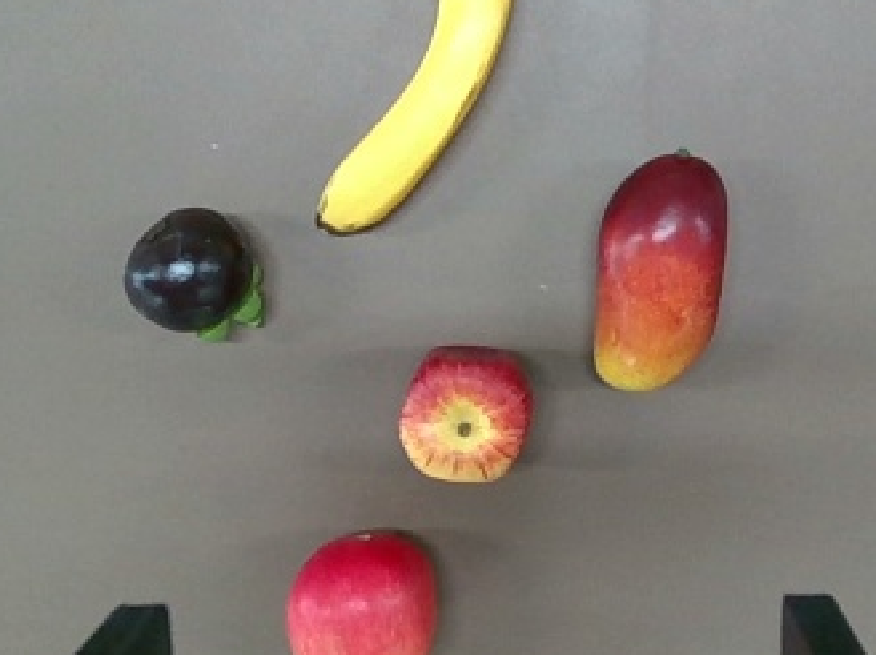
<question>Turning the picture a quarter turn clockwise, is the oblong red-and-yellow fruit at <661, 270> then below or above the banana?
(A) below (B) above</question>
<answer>(A)</answer>
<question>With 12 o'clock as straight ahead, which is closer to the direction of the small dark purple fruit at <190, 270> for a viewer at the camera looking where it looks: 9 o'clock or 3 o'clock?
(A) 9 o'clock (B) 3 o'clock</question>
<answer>(A)</answer>
